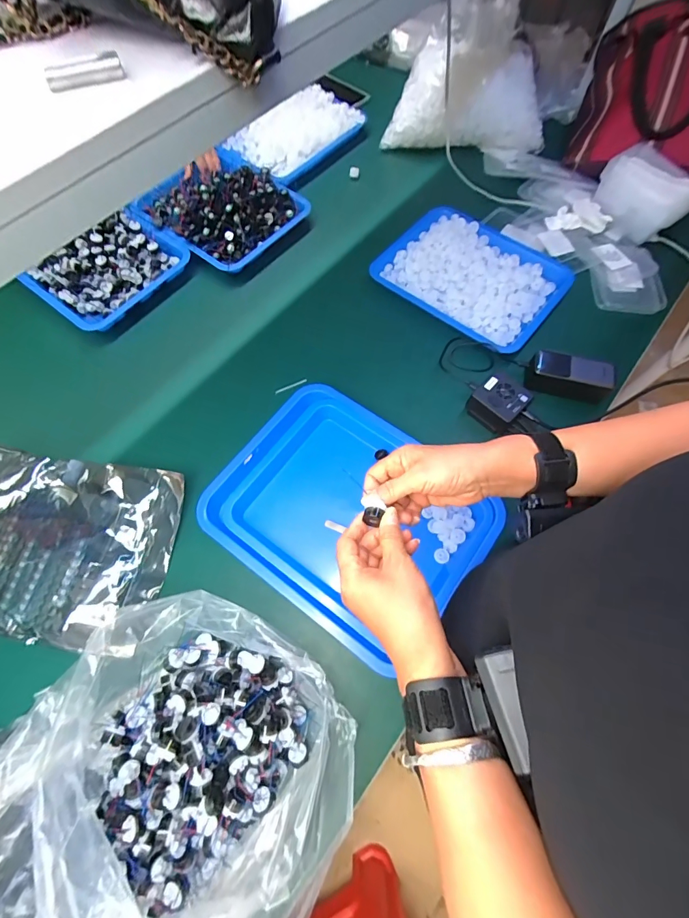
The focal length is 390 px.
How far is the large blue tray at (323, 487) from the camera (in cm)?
59.0
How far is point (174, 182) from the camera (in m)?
0.730
